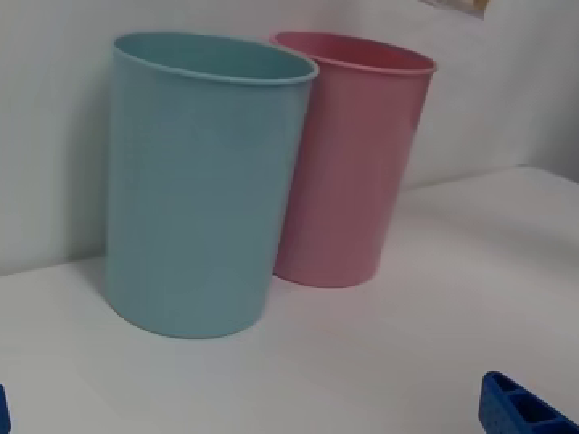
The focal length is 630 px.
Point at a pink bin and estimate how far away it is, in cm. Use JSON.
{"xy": [364, 113], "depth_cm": 52.9}
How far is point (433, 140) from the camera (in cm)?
87.2
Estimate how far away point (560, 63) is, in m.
1.014
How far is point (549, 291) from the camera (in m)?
0.647
